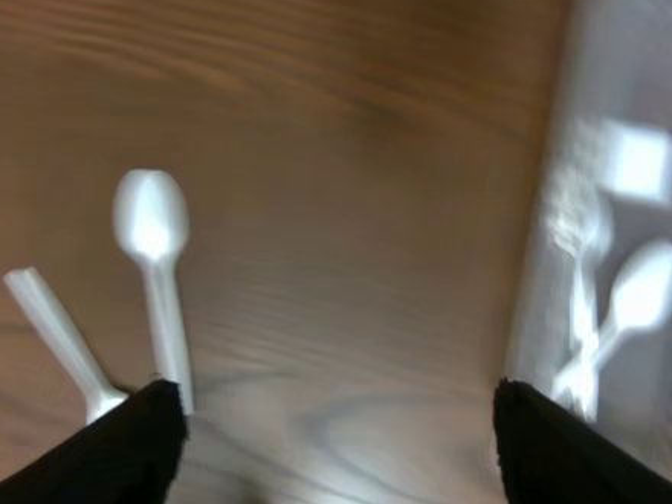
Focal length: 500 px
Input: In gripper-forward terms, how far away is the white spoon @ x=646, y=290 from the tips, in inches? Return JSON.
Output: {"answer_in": 8.3}
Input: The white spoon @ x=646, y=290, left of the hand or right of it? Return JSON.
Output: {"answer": "right"}
